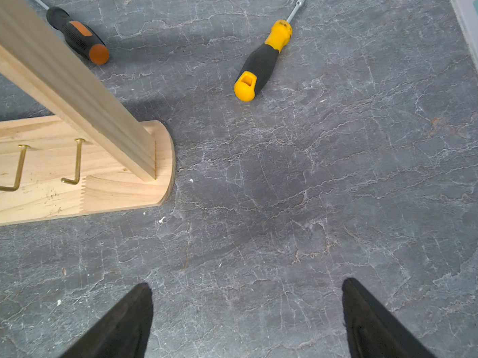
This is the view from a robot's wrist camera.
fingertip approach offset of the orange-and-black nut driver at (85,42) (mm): 243
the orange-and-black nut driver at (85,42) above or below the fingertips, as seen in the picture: above
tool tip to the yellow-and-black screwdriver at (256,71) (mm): 226
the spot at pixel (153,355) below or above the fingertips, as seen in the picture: below
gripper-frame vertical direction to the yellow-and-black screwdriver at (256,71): up
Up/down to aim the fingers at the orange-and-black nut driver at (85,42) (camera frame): up
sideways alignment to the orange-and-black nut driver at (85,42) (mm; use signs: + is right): -194
